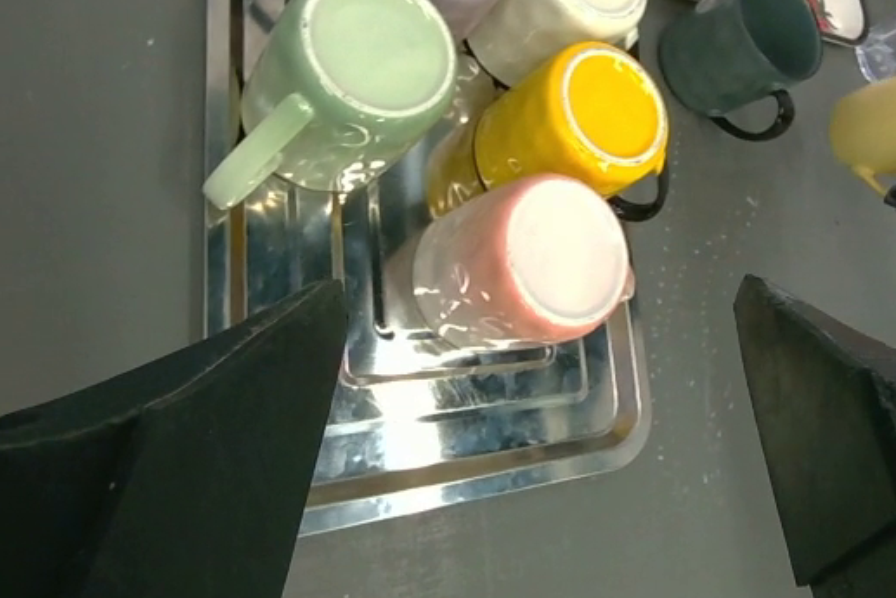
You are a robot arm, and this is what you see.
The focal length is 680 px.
[request] What horizontal direction in the frame should the handle near (253, 160) be shifted so that it lines up with the gripper?
[reply] Right
[request] To reach the steel tray near (434, 425), does the handle near (253, 160) need to go left or right, judging by the image?
[reply] Right
[request] Would 10 cm of travel straight ahead put the fingertips further forward than the steel tray near (434, 425)? (yes/no)
[reply] Yes
[request] Please state whether the steel tray near (434, 425) is down or up from the handle near (253, 160) in the image frame.
[reply] Down
[request] Can you tell me whether moving the gripper 8 cm forward would bring its fingertips beyond the handle near (253, 160)? (yes/no)
[reply] No
